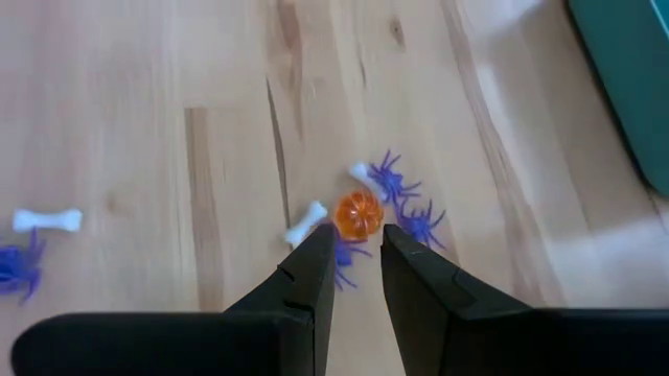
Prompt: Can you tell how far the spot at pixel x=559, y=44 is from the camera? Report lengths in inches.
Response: About 9.2 inches.

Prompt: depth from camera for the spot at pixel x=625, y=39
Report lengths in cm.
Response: About 19.6 centimetres.

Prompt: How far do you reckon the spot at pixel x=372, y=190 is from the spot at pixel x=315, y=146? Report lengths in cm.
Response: About 3.8 centimetres.

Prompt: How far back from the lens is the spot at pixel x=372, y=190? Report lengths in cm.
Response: About 17.9 centimetres.

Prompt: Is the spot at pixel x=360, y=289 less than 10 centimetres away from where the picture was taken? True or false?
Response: False.

